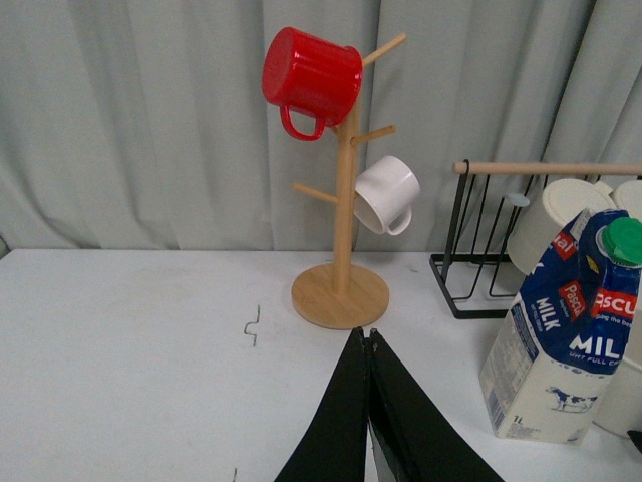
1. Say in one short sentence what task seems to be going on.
The robot seems to be hanging mugs on a wooden stand or taking them off it.
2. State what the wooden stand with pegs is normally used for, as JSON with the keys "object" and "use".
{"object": "wooden stand with pegs", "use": "hanging mugs"}
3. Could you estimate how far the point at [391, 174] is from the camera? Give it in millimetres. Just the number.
453
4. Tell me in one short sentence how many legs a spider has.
A spider has eight legs.
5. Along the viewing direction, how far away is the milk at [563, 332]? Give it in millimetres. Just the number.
289
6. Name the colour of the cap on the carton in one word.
Green
